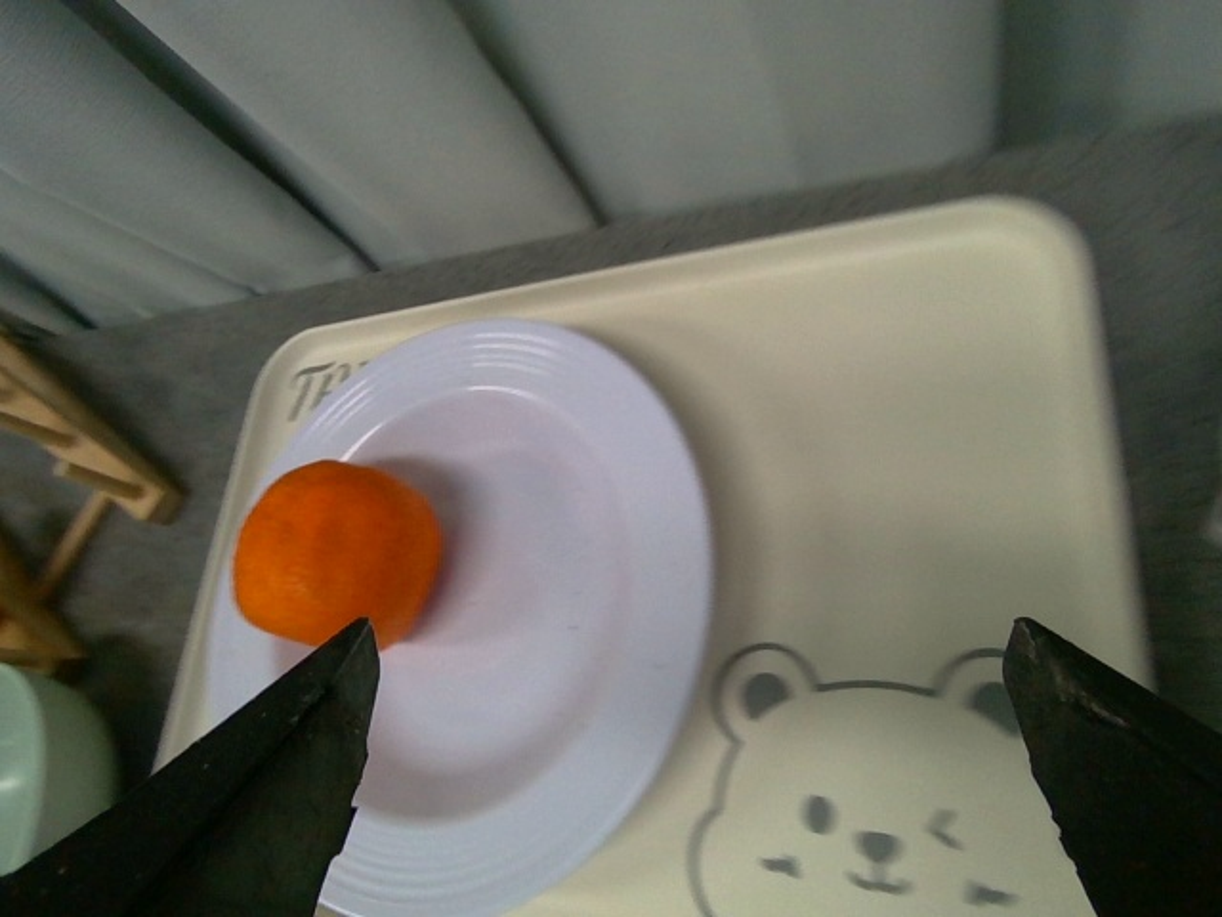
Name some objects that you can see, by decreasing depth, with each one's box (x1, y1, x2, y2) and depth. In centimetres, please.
wooden rack: [0, 334, 181, 672], 43.0 cm
gray curtain: [0, 0, 1222, 332], 32.9 cm
light green cup: [0, 665, 116, 875], 31.9 cm
white plate: [206, 319, 710, 917], 28.0 cm
orange fruit: [233, 460, 443, 650], 26.7 cm
cream bear tray: [158, 199, 1148, 917], 25.9 cm

